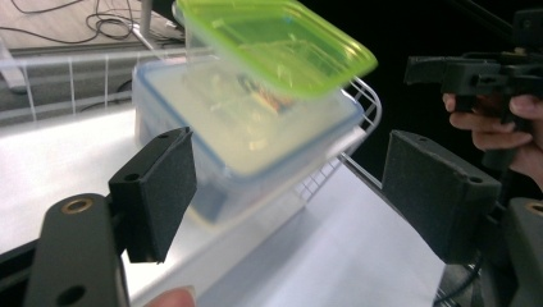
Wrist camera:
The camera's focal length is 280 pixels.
[request] which of point column 5, row 83 and point column 22, row 265 does the camera see from farther away
[reply] Point column 5, row 83
[request] Tell me the distance from the camera to point column 521, row 264. In millimeters, please.
[reply] 59 millimetres
[request] between point column 51, row 37 and point column 333, row 196 which is further from camera
[reply] Point column 51, row 37
[request] Does the camera see point column 309, row 242 from a shorter distance than point column 158, row 218?
[reply] No
[request] Give the 3D distance separating point column 521, row 264 and point column 333, row 196. In millimeters, please.
[reply] 538 millimetres
